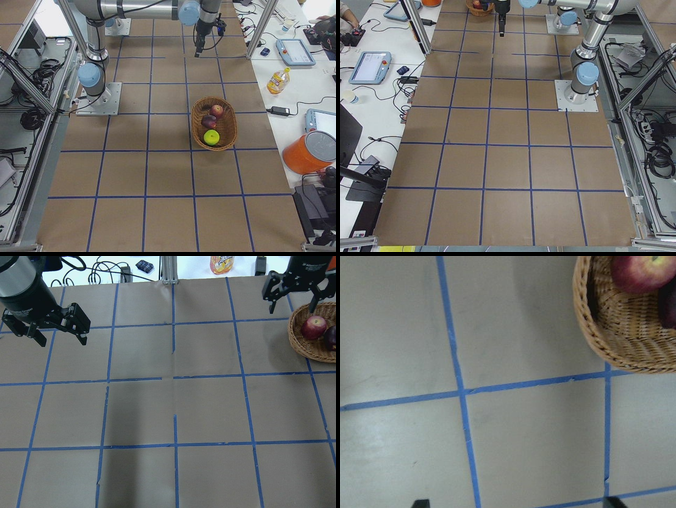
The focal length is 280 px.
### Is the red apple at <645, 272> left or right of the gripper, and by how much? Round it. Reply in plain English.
For the red apple at <645, 272>: 17 cm right.

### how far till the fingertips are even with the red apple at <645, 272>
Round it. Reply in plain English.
Still 21 cm.

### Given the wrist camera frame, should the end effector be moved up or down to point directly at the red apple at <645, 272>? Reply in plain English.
Direction: up.

